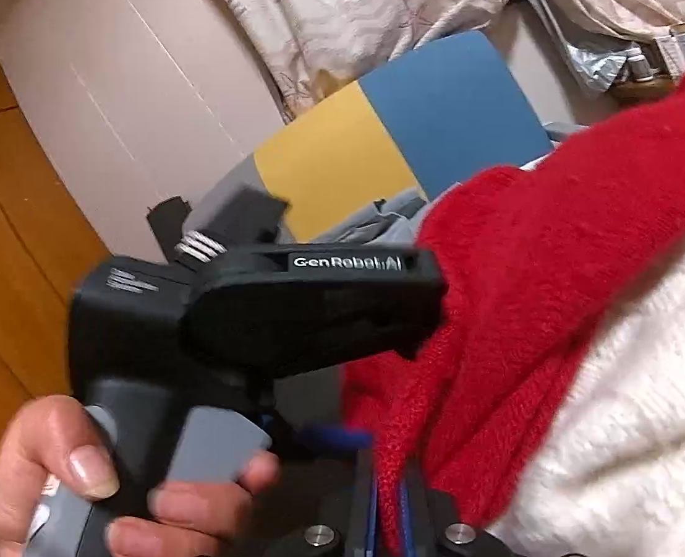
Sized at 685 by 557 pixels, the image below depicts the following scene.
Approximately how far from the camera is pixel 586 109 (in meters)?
1.021

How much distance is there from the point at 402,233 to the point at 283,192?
0.408 metres

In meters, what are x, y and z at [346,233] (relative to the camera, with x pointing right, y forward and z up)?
(0.009, 0.969, 0.114)

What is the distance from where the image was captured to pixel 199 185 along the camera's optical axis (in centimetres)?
141.0

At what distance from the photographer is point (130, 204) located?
147.4cm

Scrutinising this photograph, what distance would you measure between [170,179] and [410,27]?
40.95 inches

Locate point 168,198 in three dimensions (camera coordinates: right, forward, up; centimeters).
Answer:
(-71.9, 144.7, 35.7)

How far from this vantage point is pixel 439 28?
3.076ft

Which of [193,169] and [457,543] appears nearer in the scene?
[457,543]

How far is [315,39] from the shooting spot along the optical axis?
3.356 feet

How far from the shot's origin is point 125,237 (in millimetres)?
1539

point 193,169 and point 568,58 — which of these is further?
point 193,169

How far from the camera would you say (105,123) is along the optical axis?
4.382ft

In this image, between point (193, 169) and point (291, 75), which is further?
point (193, 169)

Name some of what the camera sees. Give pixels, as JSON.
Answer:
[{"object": "red sweater", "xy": [547, 246]}]

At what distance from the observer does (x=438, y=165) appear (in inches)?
37.85

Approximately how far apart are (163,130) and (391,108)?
3.025ft

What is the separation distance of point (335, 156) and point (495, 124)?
1.450 feet
